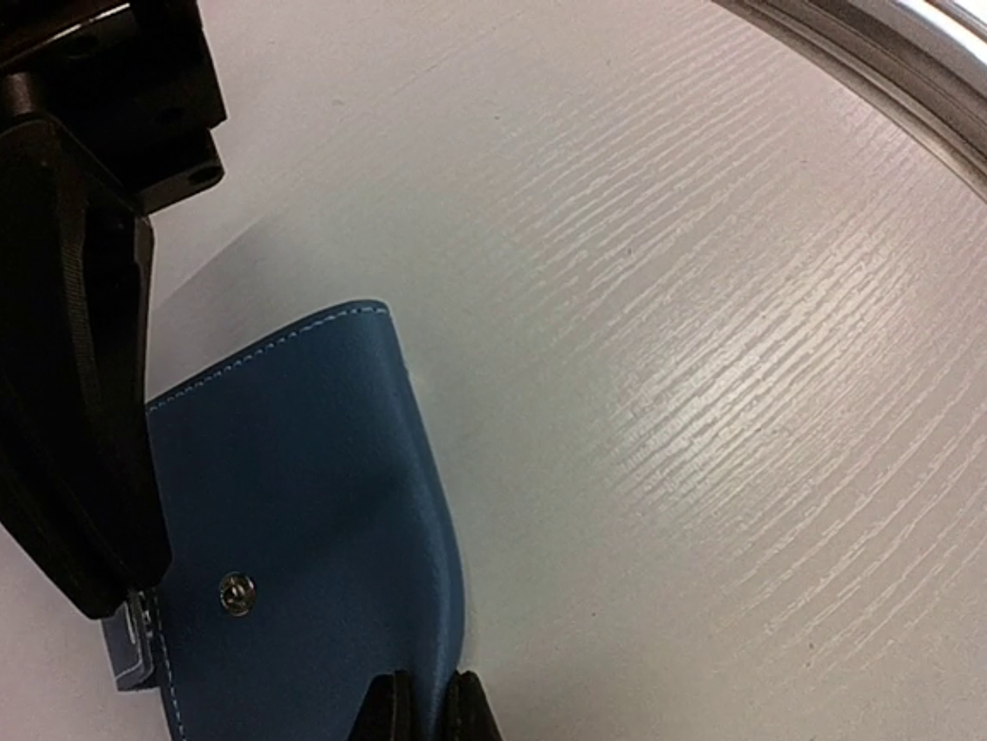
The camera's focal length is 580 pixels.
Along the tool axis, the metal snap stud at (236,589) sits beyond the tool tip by 0.9 inches.
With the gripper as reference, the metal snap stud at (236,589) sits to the left.
